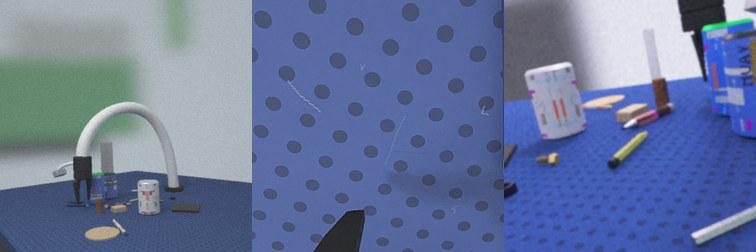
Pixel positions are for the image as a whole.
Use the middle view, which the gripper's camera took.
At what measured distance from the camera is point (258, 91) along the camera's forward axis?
0.467 feet

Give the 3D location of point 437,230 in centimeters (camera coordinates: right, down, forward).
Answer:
(3.2, 5.6, 16.9)

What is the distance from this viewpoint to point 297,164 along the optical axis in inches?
6.23

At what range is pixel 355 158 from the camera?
0.153 m

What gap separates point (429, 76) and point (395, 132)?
0.031m

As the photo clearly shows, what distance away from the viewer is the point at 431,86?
0.132 meters

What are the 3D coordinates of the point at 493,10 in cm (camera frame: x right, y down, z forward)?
(4.5, -4.5, 11.5)

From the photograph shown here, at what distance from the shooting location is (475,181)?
0.500ft

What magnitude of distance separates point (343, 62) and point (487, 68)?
2.37 inches

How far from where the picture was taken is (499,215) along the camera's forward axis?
161 millimetres

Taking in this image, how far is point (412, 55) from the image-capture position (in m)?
0.127

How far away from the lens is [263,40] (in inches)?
5.18

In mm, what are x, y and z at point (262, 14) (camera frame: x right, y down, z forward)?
(-45, -44, 127)

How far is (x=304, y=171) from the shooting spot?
160 millimetres
